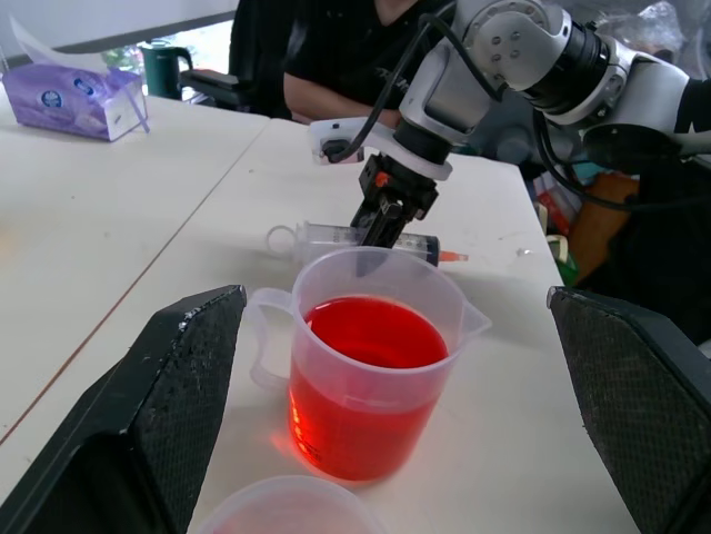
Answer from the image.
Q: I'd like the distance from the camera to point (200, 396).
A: approx. 0.075 m
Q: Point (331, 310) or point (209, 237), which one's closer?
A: point (331, 310)
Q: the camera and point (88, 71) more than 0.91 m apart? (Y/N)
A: N
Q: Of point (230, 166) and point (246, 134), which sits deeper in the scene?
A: point (246, 134)
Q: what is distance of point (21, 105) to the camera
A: approx. 0.509 m
